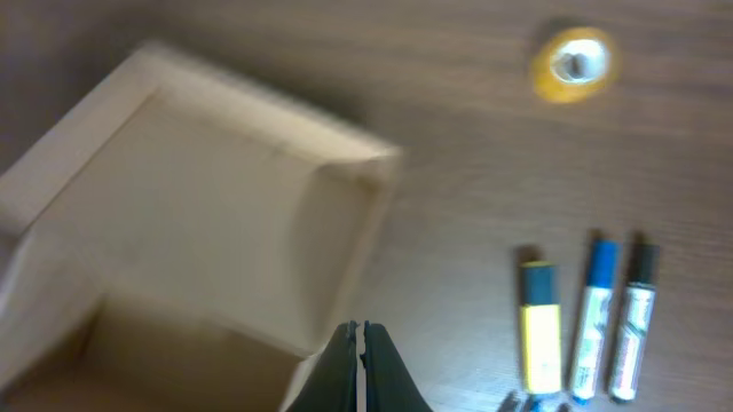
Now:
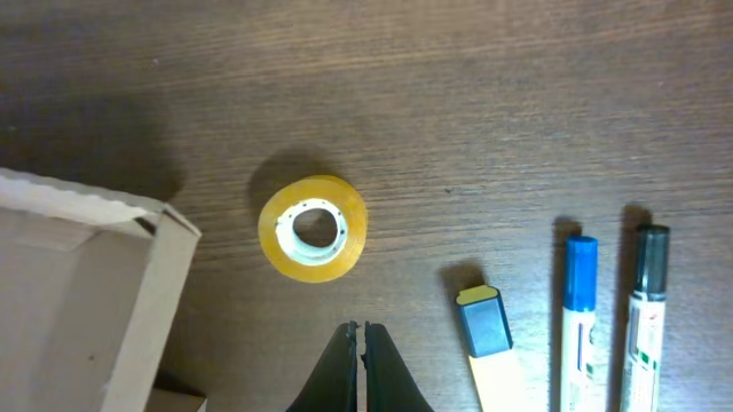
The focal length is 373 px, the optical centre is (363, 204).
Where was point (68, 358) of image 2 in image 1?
[305, 236]
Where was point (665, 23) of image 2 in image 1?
[666, 128]
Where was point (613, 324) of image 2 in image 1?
[616, 307]
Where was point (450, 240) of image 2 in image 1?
[523, 230]
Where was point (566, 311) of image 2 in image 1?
[587, 287]
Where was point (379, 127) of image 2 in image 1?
[494, 150]
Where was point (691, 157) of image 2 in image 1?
[673, 207]
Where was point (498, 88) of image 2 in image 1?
[568, 143]
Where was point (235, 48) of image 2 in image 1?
[419, 84]
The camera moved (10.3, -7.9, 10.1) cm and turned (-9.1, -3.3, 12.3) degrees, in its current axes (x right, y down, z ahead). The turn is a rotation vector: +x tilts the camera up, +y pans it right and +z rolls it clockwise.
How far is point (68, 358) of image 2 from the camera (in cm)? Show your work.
Match in image 1: (305, 236)
Lens distortion: small
Without the rotation = (305, 236) rotated by (9.1, 3.3, -12.3) degrees = (329, 186)
Shift in x = 329 - 68 = 261 px
Pixels from centre = 329 - 363 = -34 px
Depth = (focal length × move right - pixels from centre × move ahead) / shift = (373 × 10.3 - (-34) × 10.1) / 261 = (3841.9 - (-343.4)) / 261 = 4185.3 / 261 = 16.0 cm
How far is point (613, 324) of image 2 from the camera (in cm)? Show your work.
Match in image 1: (616, 307)
Lens distortion: small
Without the rotation = (616, 307) rotated by (9.1, 3.3, -12.3) degrees = (654, 190)
Shift in y = 190 - 324 = -134 px
Pixels from centre = 190 - 204 = -14 px
Depth = (focal length × move down - pixels from centre × move ahead) / shift = (373 × (-7.9) - (-14) × 10.1) / (-134) = (-2946.7 - (-141.4)) / (-134) = -2805.3 / (-134) = 20.9 cm
